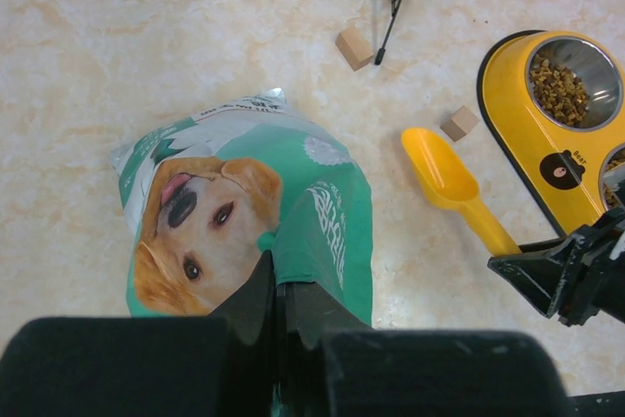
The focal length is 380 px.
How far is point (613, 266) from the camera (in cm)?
30.1
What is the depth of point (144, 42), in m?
0.500
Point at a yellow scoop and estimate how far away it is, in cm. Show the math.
Location: (449, 184)
Edges: (407, 130), (500, 254)
Apparent size = √((500 - 407)² + (254 - 130)²) = 155 px
True size ≈ 18.1 cm
Distance = focal length × true size / apparent size = 380 × 18.1 / 155 = 44.4 cm
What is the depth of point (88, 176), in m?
0.462
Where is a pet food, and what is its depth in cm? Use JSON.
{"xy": [559, 91], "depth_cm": 52.9}
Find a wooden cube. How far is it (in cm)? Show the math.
Location: (357, 51)
Edges: (343, 30), (366, 64)
Apparent size = √((366 - 343)² + (64 - 30)²) = 41 px
True size ≈ 5.5 cm
Distance = focal length × true size / apparent size = 380 × 5.5 / 41 = 51.0 cm
